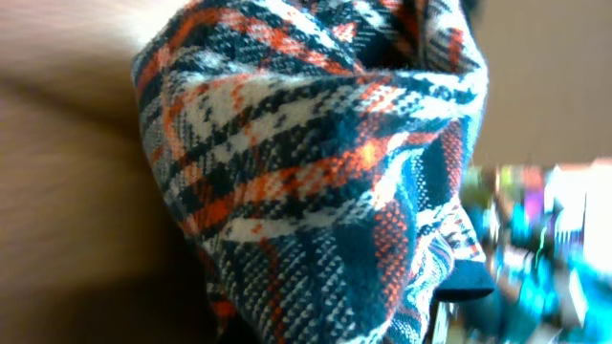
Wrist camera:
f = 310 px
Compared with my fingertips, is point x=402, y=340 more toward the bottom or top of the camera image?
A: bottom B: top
A
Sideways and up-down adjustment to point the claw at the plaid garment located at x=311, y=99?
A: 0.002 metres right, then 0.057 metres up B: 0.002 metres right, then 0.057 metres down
A
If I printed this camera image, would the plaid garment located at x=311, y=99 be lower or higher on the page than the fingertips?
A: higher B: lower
A
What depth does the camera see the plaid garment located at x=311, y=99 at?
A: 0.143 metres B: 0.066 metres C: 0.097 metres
B
